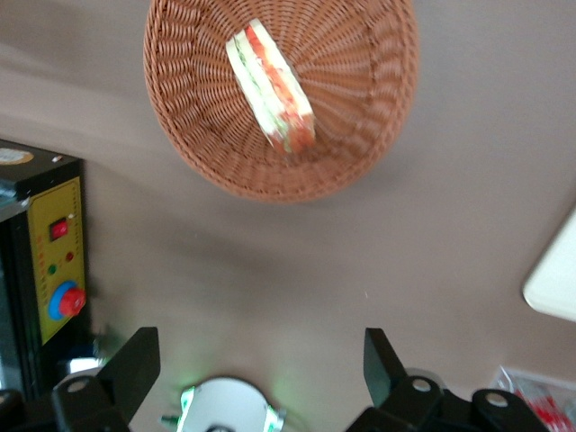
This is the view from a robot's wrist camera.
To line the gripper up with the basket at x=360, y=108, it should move four inches to the right and six inches up.
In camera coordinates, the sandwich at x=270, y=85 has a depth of thirteen inches.
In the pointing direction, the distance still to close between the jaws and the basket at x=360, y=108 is eleven inches.
